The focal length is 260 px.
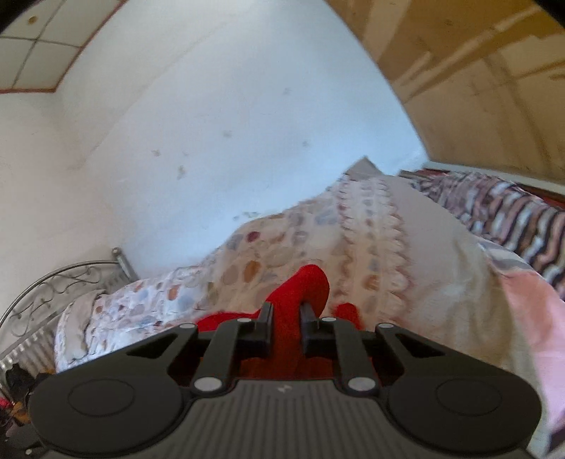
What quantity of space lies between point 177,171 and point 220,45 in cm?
90.2

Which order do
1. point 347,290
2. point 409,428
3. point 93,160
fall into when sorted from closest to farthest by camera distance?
point 409,428, point 347,290, point 93,160

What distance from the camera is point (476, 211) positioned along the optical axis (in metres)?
0.42

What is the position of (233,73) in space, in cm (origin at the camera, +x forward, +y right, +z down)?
(134.1, -32.4, -106.2)

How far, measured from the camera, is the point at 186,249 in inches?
70.25

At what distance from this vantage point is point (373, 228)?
1.701 ft

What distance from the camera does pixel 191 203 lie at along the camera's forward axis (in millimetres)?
1669

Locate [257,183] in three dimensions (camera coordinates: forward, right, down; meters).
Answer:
(1.549, -0.170, -0.378)

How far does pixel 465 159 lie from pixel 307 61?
1.02m

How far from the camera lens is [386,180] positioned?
69.8 centimetres

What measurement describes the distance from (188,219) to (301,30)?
1.45 metres

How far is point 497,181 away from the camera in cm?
39.6

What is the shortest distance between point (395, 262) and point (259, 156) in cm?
129.3

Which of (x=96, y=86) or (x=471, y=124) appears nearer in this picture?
(x=471, y=124)

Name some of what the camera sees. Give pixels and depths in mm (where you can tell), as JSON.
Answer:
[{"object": "striped cloth", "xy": [511, 215]}, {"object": "metal bedstead", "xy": [60, 282]}, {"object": "pale wall", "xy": [212, 141], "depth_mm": 1511}]

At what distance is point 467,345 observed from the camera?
0.18 m

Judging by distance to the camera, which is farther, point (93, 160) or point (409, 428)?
point (93, 160)

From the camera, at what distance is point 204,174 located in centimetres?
158.9
